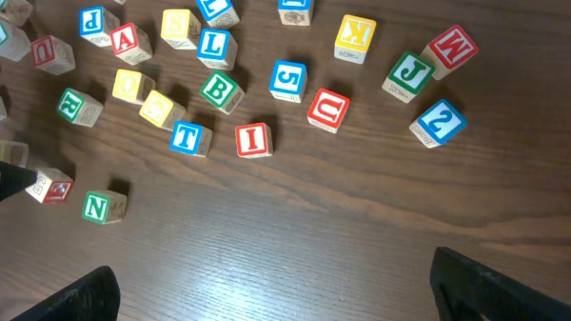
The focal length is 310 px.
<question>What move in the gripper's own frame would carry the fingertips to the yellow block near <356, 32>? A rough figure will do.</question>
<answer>8 centimetres to the right; 7 centimetres up; 23 centimetres forward</answer>
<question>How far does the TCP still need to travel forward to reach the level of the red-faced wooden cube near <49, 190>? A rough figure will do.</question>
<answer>about 23 centimetres</answer>
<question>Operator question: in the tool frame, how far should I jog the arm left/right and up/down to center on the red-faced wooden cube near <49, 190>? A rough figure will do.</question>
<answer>24 centimetres to the left; 9 centimetres down</answer>
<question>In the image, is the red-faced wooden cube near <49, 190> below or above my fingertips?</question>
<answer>above</answer>
